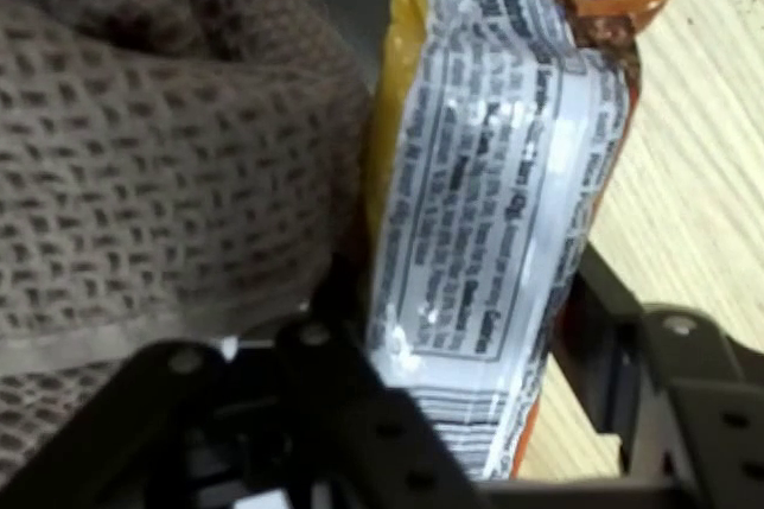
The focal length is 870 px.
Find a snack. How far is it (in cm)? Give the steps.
Position in the image: (510, 55)
Opposite edges: (366, 156), (590, 218)
Apparent size = sqrt((590 - 366)^2 + (218 - 156)^2) = 232 px
Physical size ≈ 3.6 cm
Depth = focal length * physical size / apparent size = 870 * 3.6 / 232 = 13.5 cm
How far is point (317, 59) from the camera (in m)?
0.142
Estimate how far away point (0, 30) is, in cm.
12.3
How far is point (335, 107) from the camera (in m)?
0.139
